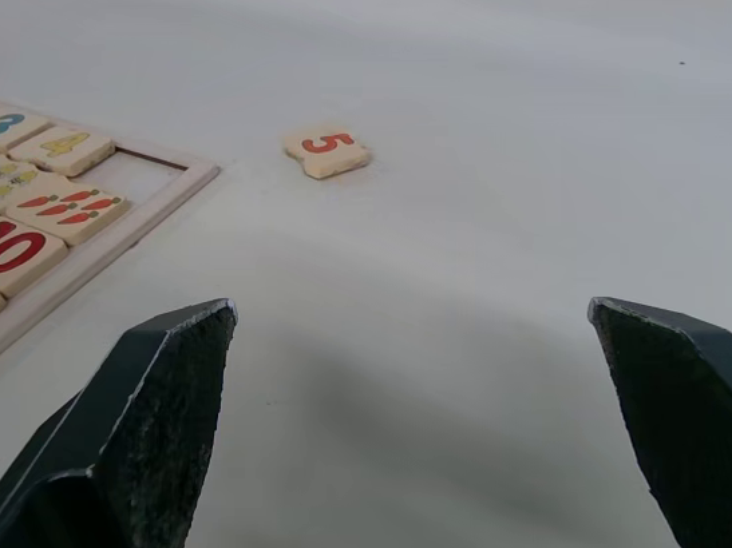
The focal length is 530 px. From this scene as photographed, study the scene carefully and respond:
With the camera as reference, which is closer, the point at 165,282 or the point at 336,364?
the point at 336,364

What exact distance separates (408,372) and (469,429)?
0.075 feet

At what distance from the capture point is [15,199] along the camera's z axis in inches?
7.64

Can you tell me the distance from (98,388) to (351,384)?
8.2cm

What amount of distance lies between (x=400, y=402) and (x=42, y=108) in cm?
23.7

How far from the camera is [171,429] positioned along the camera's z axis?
0.233 ft

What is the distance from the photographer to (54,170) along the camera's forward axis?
0.692 feet

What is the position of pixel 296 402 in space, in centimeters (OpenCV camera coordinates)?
(-1.8, 3.3, 13.4)

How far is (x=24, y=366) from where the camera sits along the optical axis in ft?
0.47

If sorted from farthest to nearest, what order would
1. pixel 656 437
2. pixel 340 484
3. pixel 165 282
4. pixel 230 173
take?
1. pixel 230 173
2. pixel 165 282
3. pixel 340 484
4. pixel 656 437

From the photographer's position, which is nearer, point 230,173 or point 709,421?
point 709,421

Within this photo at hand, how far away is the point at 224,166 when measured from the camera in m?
0.22

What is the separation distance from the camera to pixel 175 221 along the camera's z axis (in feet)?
0.63

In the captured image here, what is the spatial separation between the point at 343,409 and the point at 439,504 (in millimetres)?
33

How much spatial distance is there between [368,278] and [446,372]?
0.140 ft

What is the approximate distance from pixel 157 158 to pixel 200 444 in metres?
0.17

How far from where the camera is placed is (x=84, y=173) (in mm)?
214

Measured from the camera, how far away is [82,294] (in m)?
0.16

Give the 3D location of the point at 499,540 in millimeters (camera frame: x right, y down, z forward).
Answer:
(27, 54, 105)

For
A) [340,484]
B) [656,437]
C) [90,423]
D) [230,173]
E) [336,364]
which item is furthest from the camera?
[230,173]

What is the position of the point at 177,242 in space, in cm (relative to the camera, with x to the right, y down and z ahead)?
(-6.6, -1.1, 18.3)

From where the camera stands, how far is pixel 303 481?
11.8 centimetres

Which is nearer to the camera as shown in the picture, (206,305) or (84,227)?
(206,305)
